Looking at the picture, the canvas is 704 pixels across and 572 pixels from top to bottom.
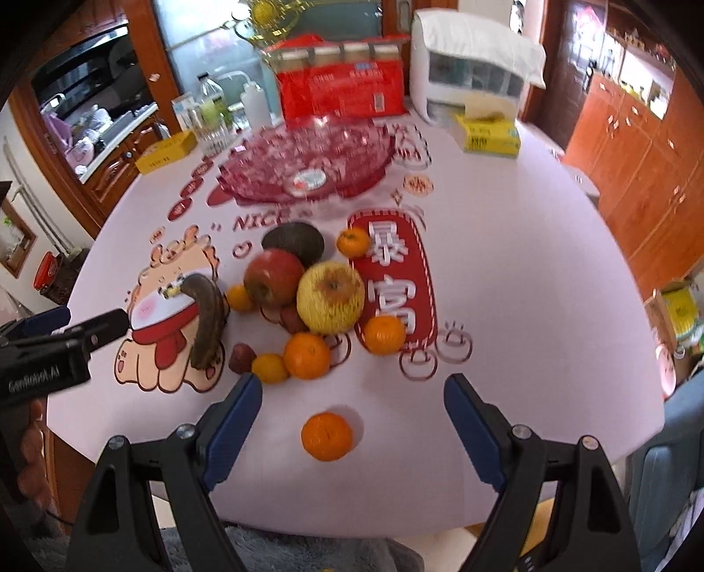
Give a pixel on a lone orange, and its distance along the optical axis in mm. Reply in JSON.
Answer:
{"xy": [326, 435], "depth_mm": 201}

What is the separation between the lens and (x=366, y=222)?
0.355 meters

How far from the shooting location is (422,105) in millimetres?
464

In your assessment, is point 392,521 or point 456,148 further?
point 456,148

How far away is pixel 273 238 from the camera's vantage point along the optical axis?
29.7cm

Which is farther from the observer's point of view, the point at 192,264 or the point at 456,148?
the point at 456,148

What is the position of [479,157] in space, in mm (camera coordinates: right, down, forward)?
(251, -288, 434)

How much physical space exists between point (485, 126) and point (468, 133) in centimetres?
5.6

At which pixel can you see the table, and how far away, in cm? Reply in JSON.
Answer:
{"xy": [528, 273], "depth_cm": 30.4}

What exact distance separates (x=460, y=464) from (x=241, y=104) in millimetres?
842

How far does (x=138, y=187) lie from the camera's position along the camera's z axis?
19.50 inches

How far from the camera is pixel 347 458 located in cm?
22.0

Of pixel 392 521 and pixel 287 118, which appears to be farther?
pixel 287 118

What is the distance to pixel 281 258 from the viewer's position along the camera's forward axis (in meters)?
0.258

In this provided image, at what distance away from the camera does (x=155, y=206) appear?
432 millimetres

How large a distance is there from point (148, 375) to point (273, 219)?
280mm

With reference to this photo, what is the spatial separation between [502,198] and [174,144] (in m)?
0.760

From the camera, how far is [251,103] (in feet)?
1.587

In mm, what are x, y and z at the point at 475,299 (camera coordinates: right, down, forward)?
(142, -4, 290)
